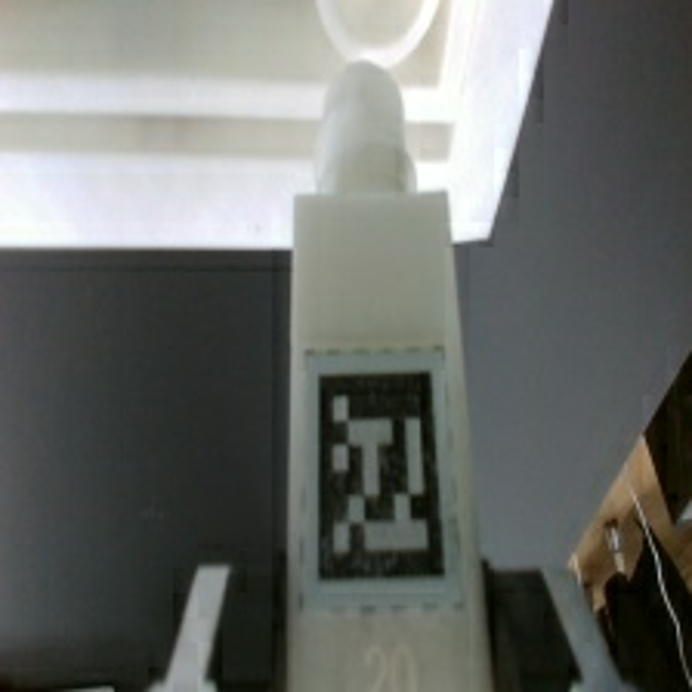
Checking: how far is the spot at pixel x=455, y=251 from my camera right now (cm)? 20.4 centimeters.
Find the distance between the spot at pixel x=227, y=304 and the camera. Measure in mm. 204 millimeters.
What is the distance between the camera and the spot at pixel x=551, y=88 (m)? 0.174 meters.
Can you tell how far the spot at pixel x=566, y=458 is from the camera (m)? 0.291 meters.
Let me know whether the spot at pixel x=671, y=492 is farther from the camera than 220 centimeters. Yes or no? No.
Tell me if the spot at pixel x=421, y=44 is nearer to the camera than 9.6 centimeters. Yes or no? No.
